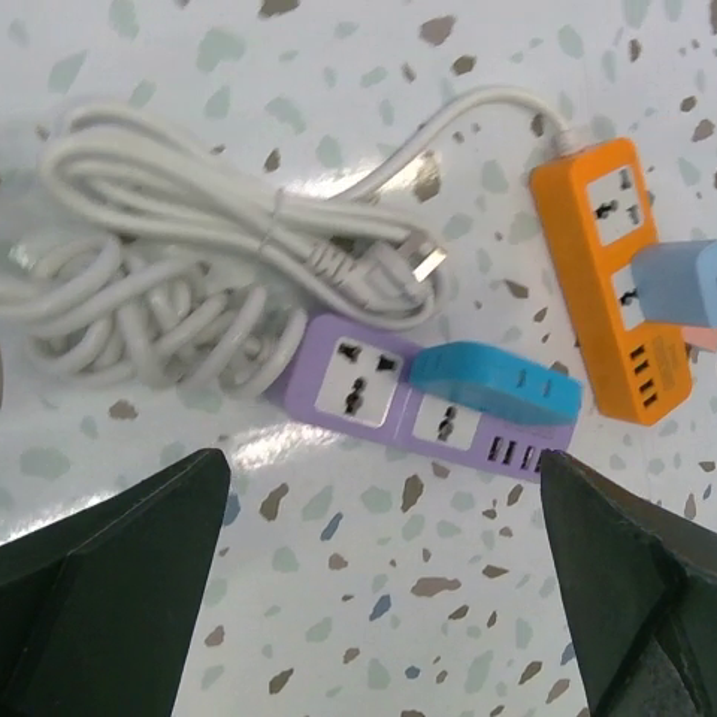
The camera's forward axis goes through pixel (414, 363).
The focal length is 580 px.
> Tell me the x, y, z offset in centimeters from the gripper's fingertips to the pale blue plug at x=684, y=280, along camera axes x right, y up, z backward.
(14.1, 6.5, -13.6)
